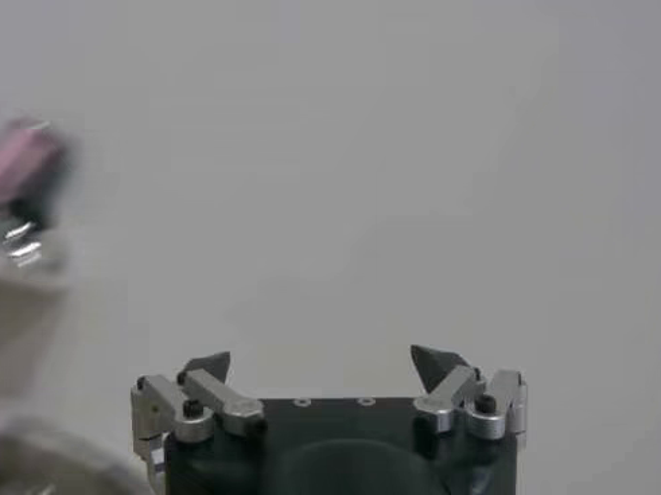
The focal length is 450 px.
Question: Find the distance between the spot at (19, 97) and the camera. In millimetres, please. Leave out the unit.
Answer: 1172

Question: Find the distance between the spot at (96, 119) and the camera. In millimetres, please. Leave out the unit.
Answer: 1026

Question: Find the distance between the spot at (443, 115) and the camera. In millimetres, please. Leave out the unit.
Answer: 659

Question: Find the distance between the spot at (164, 225) and the camera. In millimetres, please. Leave out the unit.
Answer: 794

